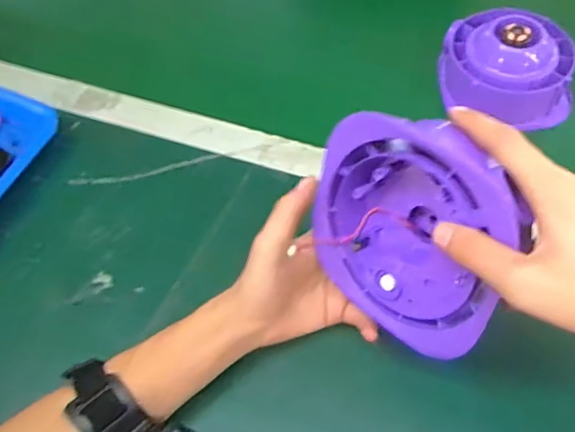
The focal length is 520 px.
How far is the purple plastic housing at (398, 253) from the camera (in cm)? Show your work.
Edges: (434, 120), (434, 359)
True span ≈ 15.2 cm
Apparent span = 359 - 120 = 239 px
Distance = focal length · true span / apparent span = 520 · 15.2 / 239 = 33.1 cm
